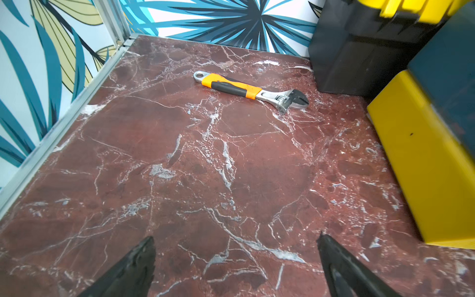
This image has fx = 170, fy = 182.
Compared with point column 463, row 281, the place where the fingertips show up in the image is higher.
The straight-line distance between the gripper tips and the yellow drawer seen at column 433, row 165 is 9.7 inches.
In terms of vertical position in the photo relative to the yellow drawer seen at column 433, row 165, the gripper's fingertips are further down.
